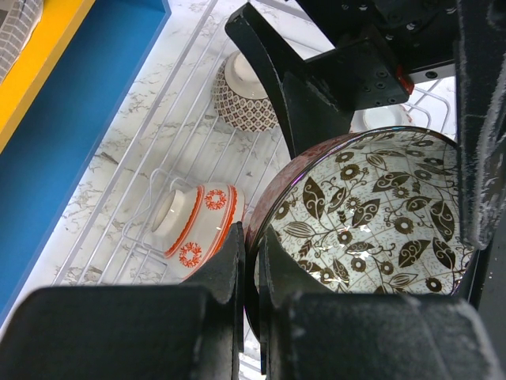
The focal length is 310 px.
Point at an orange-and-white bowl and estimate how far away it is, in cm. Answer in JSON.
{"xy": [192, 222], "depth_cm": 28.4}
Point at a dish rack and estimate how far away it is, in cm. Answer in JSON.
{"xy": [183, 148], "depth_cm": 42.6}
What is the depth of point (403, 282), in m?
0.175
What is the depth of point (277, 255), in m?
0.101
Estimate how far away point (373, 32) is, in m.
0.154
